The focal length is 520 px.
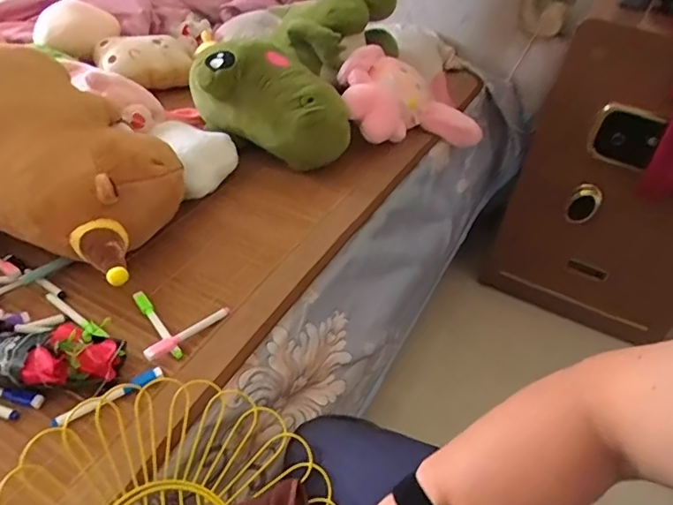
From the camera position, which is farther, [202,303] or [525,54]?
[525,54]

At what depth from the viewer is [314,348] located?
27.20 inches

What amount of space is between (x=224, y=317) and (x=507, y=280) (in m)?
0.933

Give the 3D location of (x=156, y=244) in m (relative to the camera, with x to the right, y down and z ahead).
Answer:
(-0.251, -0.012, 0.726)

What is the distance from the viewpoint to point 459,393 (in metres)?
1.301

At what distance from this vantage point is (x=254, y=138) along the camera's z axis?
85.8 centimetres

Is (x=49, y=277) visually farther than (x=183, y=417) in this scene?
Yes

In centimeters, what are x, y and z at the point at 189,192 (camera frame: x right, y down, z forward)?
(-21.4, -8.7, 75.8)

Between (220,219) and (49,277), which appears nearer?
(49,277)

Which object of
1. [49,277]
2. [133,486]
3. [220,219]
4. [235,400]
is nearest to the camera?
[133,486]

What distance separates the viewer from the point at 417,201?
3.136 ft

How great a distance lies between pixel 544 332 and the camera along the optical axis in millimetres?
1354

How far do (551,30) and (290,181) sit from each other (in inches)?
30.25

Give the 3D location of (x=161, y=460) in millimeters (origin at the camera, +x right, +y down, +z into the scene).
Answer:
(-173, 205, 513)

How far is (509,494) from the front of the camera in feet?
1.059

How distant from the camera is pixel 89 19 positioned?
1.059m

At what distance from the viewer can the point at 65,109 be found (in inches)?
24.85

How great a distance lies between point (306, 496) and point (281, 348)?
19.2 centimetres

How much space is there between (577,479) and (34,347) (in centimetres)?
50.4

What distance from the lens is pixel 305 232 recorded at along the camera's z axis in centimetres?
73.2

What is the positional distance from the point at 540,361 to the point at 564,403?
112.4 cm

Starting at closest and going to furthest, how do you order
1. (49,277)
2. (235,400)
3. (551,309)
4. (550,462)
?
(550,462), (235,400), (49,277), (551,309)

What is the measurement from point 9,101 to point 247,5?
2.776 ft
